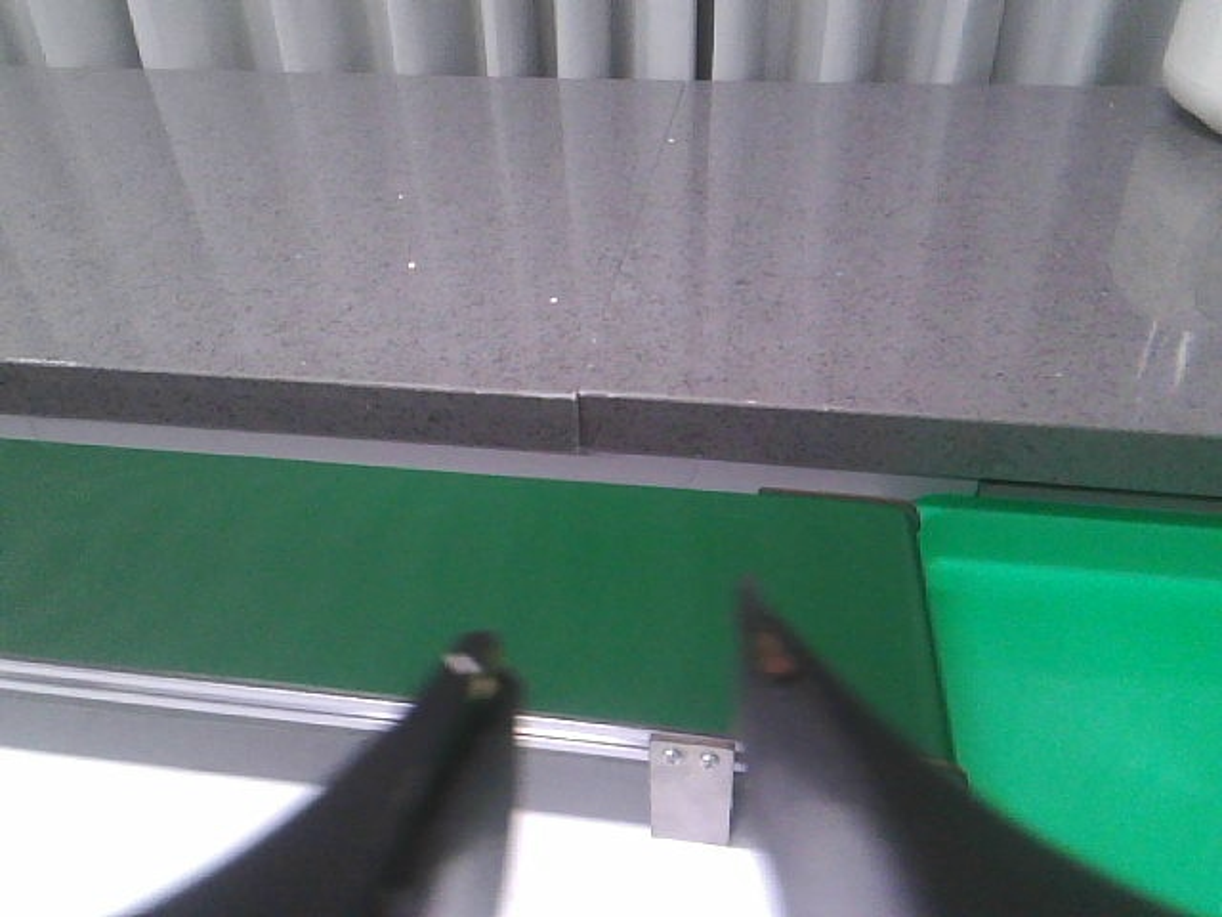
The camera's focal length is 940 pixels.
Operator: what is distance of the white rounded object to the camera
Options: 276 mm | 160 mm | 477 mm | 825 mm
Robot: 825 mm
